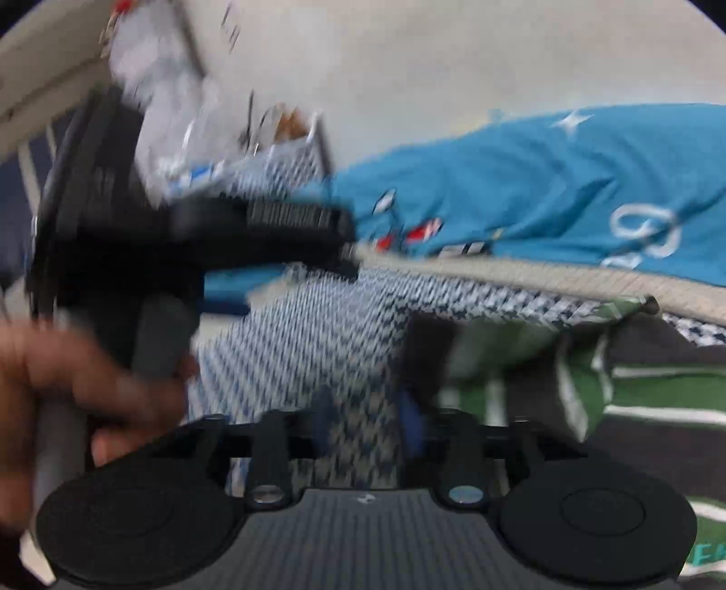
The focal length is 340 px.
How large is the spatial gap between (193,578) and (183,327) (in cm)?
13.2

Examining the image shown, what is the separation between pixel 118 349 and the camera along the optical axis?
0.113 meters

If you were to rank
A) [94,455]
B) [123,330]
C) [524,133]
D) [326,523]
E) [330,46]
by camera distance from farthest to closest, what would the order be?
[330,46], [524,133], [123,330], [94,455], [326,523]

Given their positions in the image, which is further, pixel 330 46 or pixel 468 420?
pixel 330 46

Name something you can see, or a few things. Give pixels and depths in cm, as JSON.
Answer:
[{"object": "green-and-dark striped garment", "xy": [645, 390], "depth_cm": 14.4}]

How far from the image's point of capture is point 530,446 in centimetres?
7.0

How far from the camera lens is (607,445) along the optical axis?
136 mm

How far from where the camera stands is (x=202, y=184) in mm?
625

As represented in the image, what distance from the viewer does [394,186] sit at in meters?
0.504

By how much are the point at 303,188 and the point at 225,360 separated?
41.0cm

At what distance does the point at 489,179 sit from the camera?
0.352m

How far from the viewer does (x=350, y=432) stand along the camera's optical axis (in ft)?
0.809

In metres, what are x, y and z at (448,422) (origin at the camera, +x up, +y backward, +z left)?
(-0.030, -0.089, -0.023)

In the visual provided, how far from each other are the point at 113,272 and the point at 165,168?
663 millimetres

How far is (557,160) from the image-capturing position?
0.271m

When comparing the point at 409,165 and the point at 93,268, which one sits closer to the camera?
the point at 93,268

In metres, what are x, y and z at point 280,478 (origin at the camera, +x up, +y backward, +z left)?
(-0.033, -0.061, 0.017)

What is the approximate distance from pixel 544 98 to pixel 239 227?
0.413 m
